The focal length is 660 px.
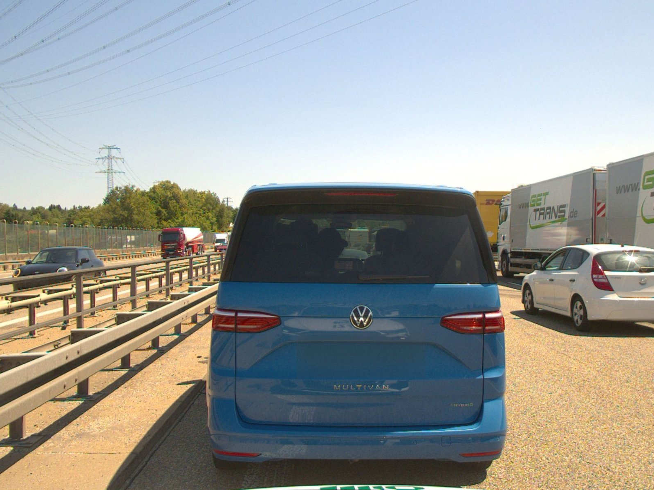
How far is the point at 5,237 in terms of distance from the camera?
165ft

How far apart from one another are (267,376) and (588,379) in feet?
16.0

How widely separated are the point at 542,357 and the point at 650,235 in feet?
30.1

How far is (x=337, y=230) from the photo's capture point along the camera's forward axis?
4125mm

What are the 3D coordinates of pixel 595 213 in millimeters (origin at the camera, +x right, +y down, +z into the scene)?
(7903, -881, 19314)

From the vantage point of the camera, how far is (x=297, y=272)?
3.82 m

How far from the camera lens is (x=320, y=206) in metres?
3.84

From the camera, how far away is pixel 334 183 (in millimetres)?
4382

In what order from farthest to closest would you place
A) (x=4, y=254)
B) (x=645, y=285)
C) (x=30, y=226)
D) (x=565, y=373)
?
(x=30, y=226)
(x=4, y=254)
(x=645, y=285)
(x=565, y=373)

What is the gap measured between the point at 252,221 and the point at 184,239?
71803 mm

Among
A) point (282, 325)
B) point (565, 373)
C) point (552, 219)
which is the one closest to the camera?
point (282, 325)

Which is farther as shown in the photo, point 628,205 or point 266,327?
point 628,205

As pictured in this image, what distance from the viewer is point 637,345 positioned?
9811mm

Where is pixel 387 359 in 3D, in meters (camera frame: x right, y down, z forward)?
(0.34, 0.62, 3.75)

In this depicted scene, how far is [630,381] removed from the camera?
7.25 m

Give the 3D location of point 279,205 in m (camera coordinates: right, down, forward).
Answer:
(-0.28, -0.22, 3.89)

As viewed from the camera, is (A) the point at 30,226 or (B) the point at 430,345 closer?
(B) the point at 430,345

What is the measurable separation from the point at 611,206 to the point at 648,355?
34.4 feet

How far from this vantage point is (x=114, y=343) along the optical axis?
5861 millimetres

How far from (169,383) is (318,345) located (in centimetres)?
341

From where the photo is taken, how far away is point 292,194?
3811 millimetres

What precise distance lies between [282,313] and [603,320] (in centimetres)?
932
